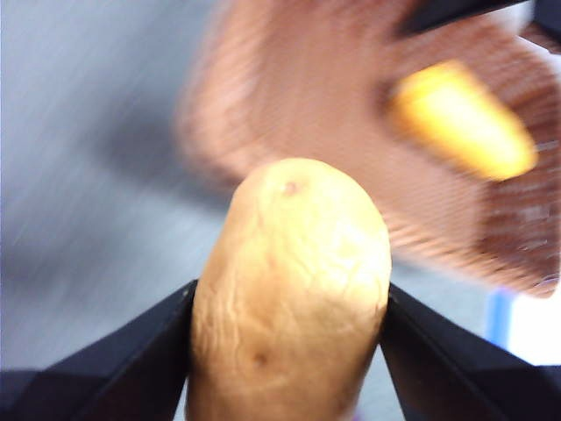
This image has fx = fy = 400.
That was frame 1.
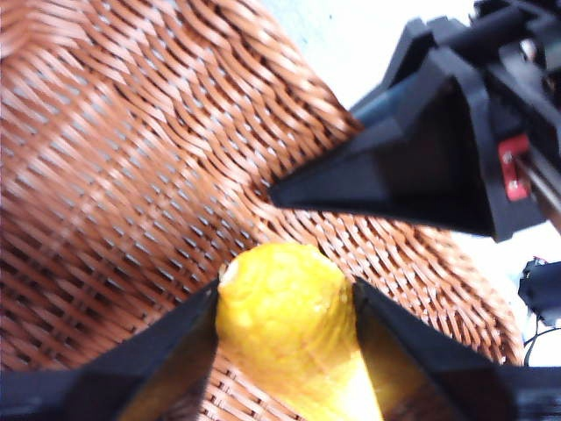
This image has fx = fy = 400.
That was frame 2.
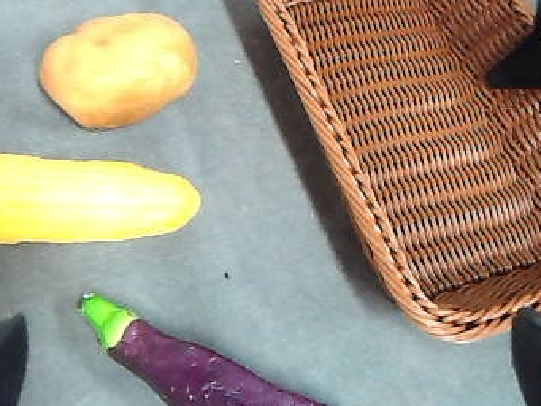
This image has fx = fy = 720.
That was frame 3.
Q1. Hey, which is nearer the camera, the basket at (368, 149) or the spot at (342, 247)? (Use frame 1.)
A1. The spot at (342, 247).

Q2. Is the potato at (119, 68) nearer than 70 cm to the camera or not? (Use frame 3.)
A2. Yes

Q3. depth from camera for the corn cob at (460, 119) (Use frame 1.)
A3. Maybe 31.5 cm.

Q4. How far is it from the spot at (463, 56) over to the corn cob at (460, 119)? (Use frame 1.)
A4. ~7.2 cm

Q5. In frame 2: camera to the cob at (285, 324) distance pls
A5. It's 12.8 cm away.

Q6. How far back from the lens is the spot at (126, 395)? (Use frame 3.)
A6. The depth is 36.2 cm.

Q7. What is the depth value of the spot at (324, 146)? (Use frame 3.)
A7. The spot at (324, 146) sits about 40.2 cm away.

